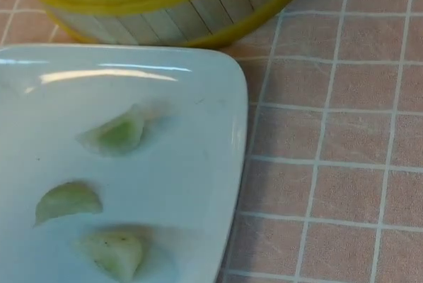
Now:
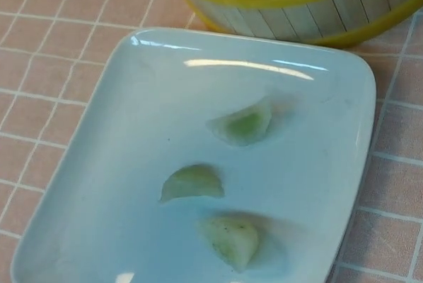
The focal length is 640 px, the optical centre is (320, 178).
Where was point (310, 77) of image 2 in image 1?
[181, 80]
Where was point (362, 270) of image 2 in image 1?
[250, 275]
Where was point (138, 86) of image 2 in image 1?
[0, 112]
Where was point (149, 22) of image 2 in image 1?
[8, 42]
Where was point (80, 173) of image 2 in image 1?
out of view
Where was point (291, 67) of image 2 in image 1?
[160, 71]
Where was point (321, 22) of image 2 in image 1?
[183, 25]
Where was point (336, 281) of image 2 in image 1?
out of view
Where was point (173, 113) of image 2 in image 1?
[41, 136]
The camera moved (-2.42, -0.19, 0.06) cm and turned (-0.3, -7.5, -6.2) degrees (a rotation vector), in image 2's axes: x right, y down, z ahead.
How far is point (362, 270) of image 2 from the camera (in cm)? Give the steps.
Match in image 1: (250, 275)
Lens distortion: small
Without the rotation = (250, 275) rotated by (0.3, 7.5, 6.2) degrees = (324, 267)
Parallax in x = 324 − 362 = -38 px
Pixels from centre = 324 − 320 = 4 px
Depth = (focal length × move right − pixels from centre × move ahead) / parallax = (640 × (-2.42) − 4 × 0.06) / (-38) = (-1548.8 − 0.24) / (-38) = -1549.04 / (-38) = 40.8 cm
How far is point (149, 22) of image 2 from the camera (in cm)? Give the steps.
Match in image 1: (8, 42)
Lens distortion: small
Without the rotation = (8, 42) rotated by (0.3, 7.5, 6.2) degrees = (121, 19)
Parallax in x = 121 − 149 = -28 px
Pixels from centre = 121 − 320 = -199 px
Depth = (focal length × move right − pixels from centre × move ahead) / parallax = (640 × (-2.42) − (-199) × 0.06) / (-28) = (-1548.8 − (-11.94)) / (-28) = -1536.86 / (-28) = 54.9 cm
